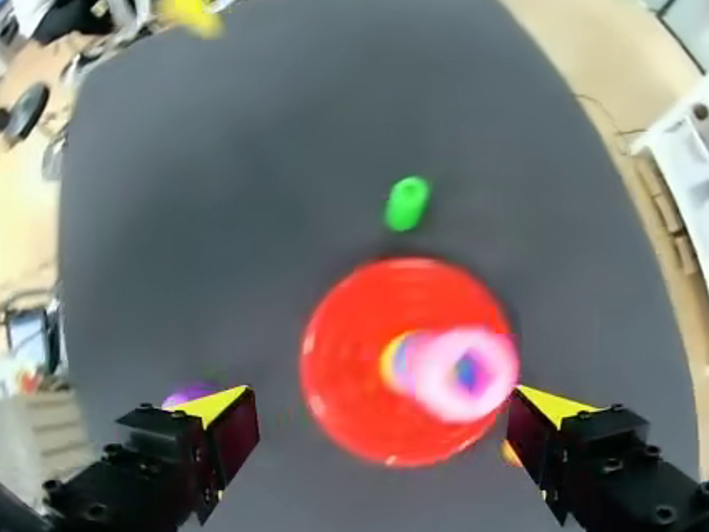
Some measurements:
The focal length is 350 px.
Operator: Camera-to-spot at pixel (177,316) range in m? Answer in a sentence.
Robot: The distance from the camera to the spot at pixel (177,316) is 0.291 m.
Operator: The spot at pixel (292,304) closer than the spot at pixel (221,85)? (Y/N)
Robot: Y
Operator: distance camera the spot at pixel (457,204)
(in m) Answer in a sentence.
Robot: Looking through the camera, the spot at pixel (457,204) is about 0.316 m away.
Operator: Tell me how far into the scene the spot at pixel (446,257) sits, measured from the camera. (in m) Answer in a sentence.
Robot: From where the picture was taken, the spot at pixel (446,257) is about 0.303 m away.
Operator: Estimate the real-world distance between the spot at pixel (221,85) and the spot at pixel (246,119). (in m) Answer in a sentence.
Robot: As the crow flies, the spot at pixel (221,85) to the spot at pixel (246,119) is 0.071 m.
